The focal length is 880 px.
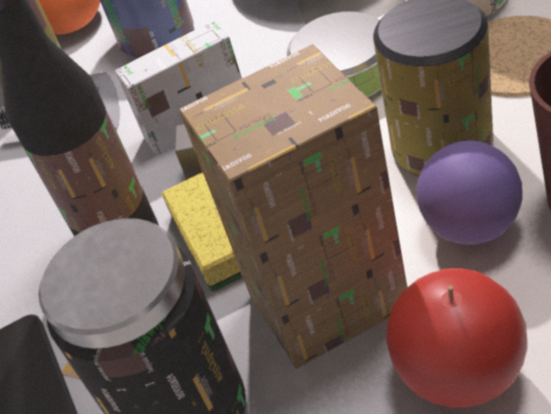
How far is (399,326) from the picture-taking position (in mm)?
478

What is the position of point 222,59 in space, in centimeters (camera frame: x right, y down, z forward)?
(-4.1, -11.5, 68.6)

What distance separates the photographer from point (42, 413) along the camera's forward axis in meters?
0.551

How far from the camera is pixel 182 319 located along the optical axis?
436 mm

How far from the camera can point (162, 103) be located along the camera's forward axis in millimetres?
682

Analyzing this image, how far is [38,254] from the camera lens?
66.2 cm

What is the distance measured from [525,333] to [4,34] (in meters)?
0.338

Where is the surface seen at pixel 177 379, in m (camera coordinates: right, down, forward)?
(-0.051, 0.089, 0.453)

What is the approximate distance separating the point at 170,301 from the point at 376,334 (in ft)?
0.555

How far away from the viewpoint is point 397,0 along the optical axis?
0.788 metres

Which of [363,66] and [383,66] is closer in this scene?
[383,66]

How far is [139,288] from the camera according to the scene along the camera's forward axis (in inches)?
16.85

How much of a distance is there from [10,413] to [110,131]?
7.56 inches

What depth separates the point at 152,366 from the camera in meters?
0.437

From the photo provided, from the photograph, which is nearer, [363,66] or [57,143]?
[57,143]

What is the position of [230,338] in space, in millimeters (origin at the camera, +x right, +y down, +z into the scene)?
(-29, 85, 571)

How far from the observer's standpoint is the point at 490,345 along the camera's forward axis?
45.7 centimetres

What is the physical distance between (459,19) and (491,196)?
0.120 metres

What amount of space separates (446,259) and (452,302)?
115 mm

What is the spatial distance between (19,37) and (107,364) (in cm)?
20.4
